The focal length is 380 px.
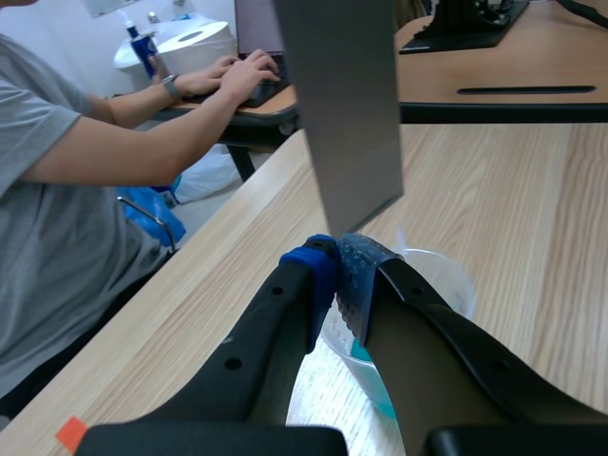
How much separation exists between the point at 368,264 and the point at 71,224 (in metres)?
0.641

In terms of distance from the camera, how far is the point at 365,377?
0.221 m

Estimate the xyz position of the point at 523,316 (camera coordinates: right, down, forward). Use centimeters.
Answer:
(16.7, 6.3, 28.5)

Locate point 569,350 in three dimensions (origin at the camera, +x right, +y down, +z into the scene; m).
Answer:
(0.184, 0.080, 0.258)

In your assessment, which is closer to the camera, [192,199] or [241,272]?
[241,272]

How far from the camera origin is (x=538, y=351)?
26.3 cm

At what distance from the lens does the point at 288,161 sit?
1.892 ft

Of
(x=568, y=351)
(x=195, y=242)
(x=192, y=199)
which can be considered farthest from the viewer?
(x=192, y=199)

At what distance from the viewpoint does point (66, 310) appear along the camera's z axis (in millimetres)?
599

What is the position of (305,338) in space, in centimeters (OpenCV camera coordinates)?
(0.0, 2.9, 10.4)

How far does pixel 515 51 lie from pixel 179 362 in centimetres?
71.0

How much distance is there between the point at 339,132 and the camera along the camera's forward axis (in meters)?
0.136

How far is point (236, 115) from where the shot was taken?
82.3 centimetres

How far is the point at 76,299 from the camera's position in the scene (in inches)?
23.90

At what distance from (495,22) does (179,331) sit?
0.795m

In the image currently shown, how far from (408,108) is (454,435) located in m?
0.614

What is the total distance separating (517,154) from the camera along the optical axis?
43.3 cm

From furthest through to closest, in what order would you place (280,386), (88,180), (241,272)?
(88,180) > (241,272) > (280,386)

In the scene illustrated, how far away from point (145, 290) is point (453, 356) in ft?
1.429

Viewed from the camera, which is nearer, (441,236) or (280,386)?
(280,386)

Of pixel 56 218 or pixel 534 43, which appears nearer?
pixel 56 218

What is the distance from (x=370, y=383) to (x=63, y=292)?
56.7 cm

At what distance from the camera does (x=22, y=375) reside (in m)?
0.570
